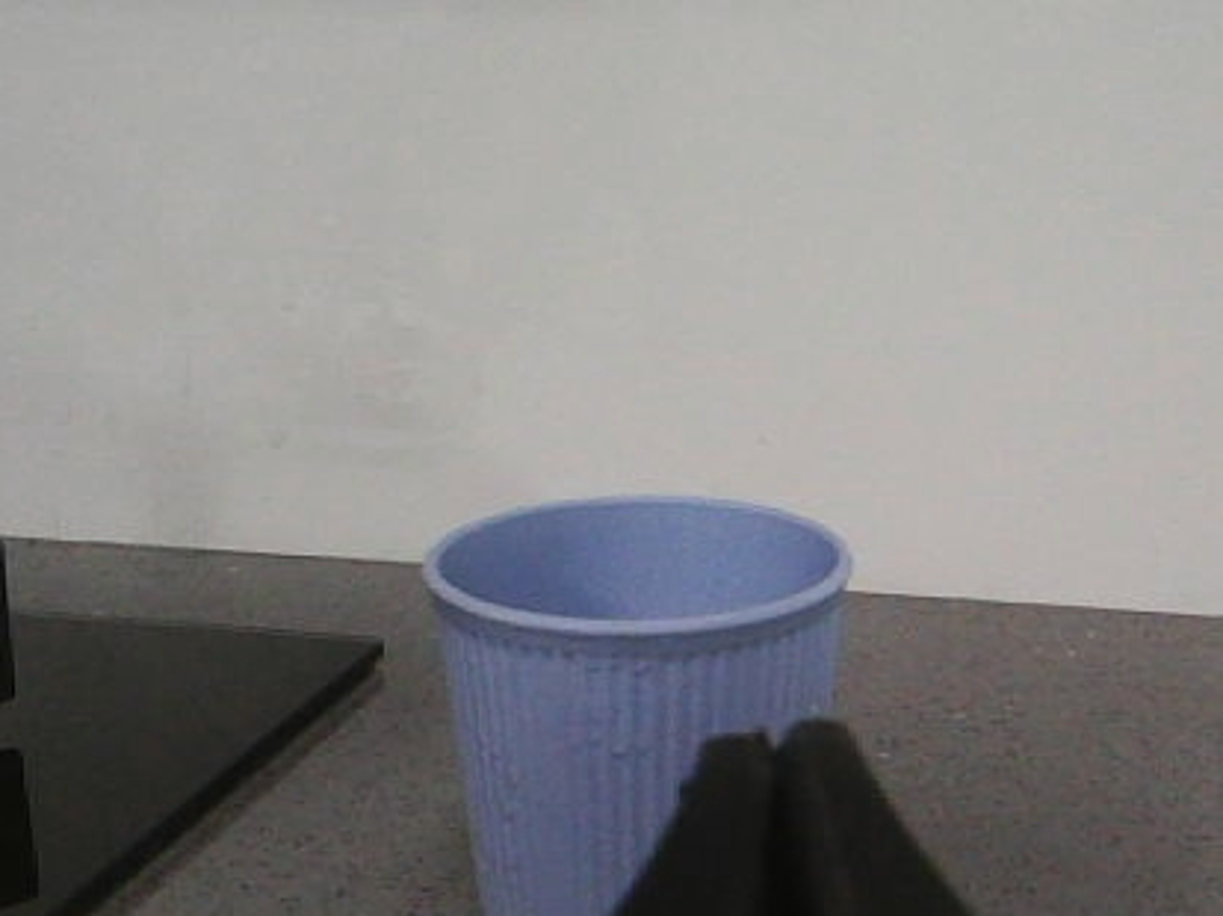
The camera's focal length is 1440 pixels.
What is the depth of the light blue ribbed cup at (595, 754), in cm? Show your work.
Real span ≈ 6.8 cm
Edges: (465, 777), (826, 714)
Span in pixels = √((826 - 465)² + (777 - 714)²) = 366 px
Distance from the camera = focal length × real span / span in pixels = 1440 × 6.8 / 366 = 26.8 cm
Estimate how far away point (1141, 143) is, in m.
0.535
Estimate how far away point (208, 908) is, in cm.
35.2
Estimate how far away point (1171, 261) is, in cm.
54.2
